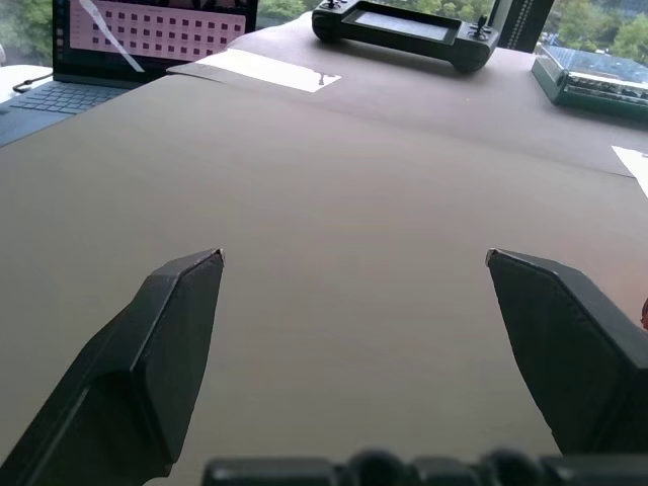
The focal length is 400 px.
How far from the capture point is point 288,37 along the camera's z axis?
515 mm

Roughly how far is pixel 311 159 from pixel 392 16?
345 millimetres

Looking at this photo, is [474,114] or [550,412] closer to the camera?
[550,412]

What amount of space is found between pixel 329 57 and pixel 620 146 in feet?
1.032

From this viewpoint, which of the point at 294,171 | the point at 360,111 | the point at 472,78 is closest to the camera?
the point at 294,171

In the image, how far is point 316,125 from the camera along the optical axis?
30.4 centimetres

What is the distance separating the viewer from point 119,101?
11.70 inches

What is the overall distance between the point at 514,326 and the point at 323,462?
0.056 m

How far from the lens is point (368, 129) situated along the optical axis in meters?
0.312

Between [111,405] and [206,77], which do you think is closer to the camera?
[111,405]

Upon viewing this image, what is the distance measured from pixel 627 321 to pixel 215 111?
29.4cm

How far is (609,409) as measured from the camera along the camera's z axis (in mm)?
62

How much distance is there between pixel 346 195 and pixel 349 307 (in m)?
0.088

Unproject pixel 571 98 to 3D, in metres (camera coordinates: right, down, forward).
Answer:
(0.261, -0.155, 0.418)

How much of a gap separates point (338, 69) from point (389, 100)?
0.314ft

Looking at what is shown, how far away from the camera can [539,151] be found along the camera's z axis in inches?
12.89

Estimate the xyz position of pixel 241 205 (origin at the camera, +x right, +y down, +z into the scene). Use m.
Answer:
(-0.045, -0.021, 0.215)

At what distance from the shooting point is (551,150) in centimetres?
33.4

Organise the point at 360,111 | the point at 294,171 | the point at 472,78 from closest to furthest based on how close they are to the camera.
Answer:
the point at 294,171 → the point at 360,111 → the point at 472,78

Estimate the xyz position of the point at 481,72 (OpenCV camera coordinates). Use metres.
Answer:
(0.204, -0.226, 0.516)

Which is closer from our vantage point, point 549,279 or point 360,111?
point 549,279

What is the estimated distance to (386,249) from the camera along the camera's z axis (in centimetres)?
20.0

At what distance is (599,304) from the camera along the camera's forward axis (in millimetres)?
70
